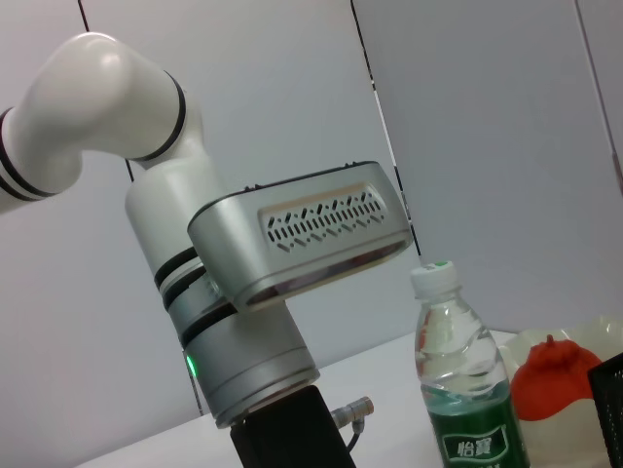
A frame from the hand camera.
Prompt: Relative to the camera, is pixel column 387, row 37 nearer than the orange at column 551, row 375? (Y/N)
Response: N

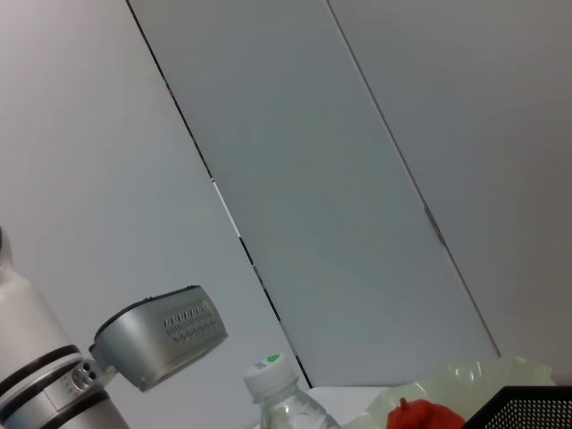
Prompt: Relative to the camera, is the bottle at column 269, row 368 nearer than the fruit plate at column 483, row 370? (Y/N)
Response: Y

